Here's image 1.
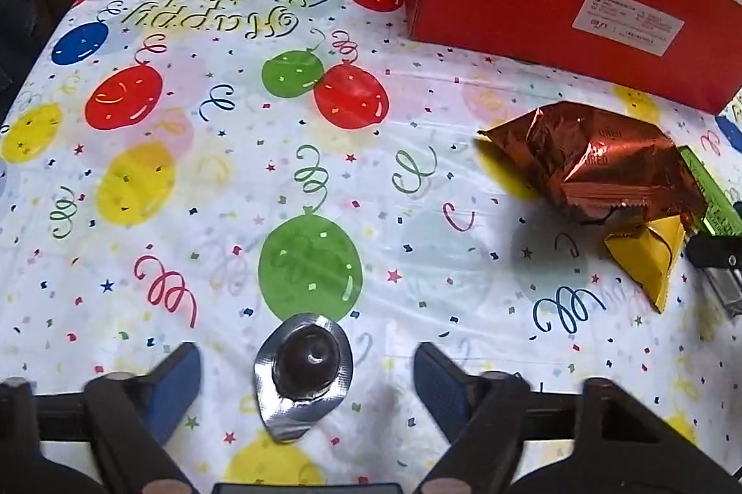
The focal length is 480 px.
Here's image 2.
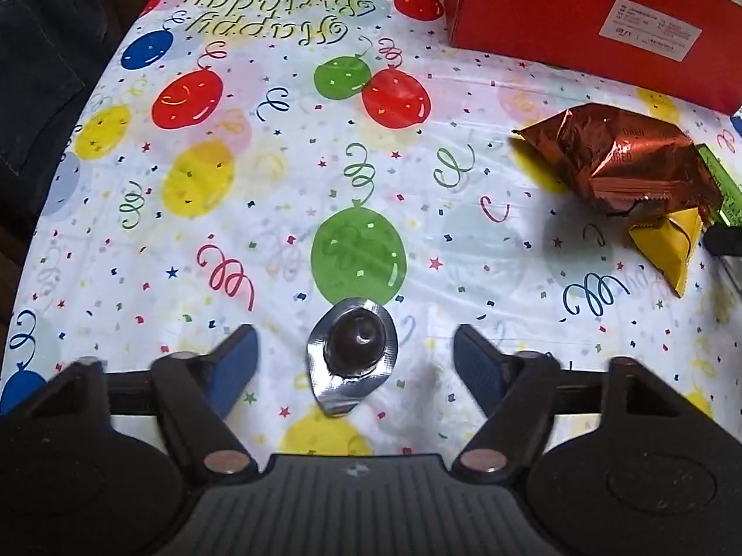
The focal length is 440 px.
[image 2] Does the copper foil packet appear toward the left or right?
Right.

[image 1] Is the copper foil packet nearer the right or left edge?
Right.

